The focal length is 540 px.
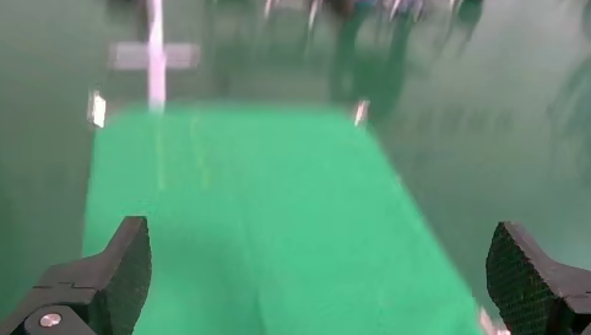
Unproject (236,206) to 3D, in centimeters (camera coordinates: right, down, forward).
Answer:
(-9.8, 6.5, 87.7)

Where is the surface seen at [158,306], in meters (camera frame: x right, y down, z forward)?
(-0.186, 0.188, 0.712)

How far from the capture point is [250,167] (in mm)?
962

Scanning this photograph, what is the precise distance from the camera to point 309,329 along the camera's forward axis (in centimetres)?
69.6

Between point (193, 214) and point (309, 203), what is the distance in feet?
0.632

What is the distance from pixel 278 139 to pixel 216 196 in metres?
0.199

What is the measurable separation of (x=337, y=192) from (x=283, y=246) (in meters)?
0.159

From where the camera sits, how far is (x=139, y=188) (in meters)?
0.904

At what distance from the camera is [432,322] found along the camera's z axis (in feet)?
2.342

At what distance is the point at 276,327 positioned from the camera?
0.698 m

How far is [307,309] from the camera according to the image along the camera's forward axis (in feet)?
2.374

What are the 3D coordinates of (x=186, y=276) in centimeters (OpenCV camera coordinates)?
(-15.5, 15.6, 75.4)

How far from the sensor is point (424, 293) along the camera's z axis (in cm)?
75.3

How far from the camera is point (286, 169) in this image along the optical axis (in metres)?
0.963

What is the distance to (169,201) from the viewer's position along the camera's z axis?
880mm

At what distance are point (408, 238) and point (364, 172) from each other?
0.564 feet
